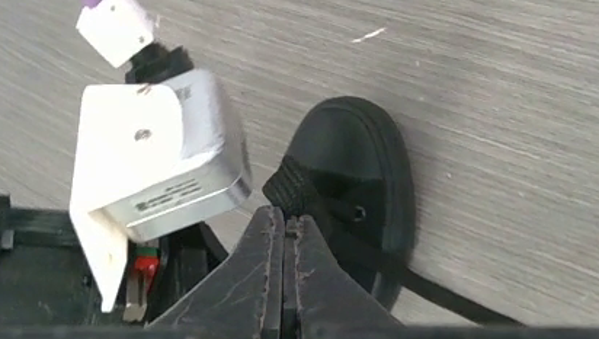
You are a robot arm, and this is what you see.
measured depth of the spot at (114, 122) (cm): 18
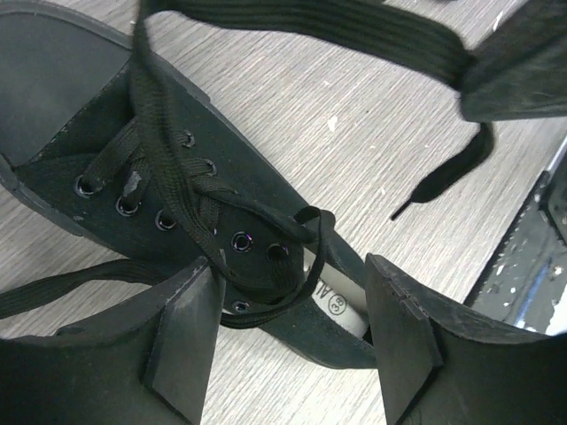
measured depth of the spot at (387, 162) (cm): 28
